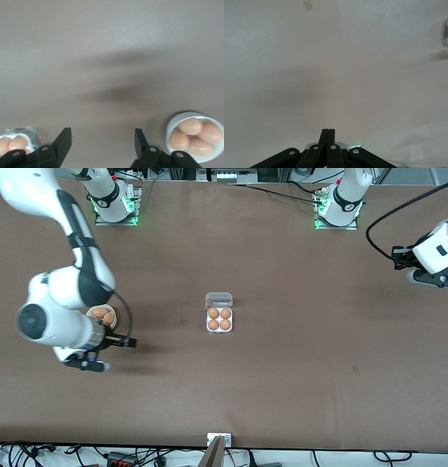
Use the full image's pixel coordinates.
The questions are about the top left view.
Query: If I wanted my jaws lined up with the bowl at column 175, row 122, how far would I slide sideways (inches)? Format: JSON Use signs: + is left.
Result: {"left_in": -5.9}
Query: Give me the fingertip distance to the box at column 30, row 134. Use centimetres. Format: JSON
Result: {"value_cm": 32.5}
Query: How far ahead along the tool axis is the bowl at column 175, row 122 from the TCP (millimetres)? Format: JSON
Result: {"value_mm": 130}
